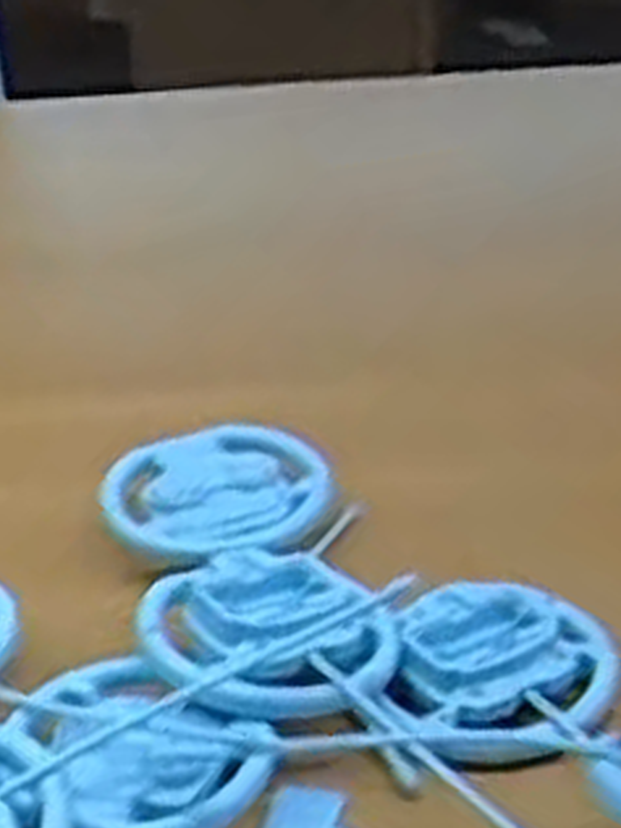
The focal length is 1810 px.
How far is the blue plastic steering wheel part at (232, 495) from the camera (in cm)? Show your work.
Opposite edges: (100, 510), (334, 476)
True span ≈ 10.9 cm
Span in pixels = √((334 - 100)² + (510 - 476)²) = 236 px
Depth = focal length × true span / span in pixels = 1810 × 10.9 / 236 = 83.6 cm
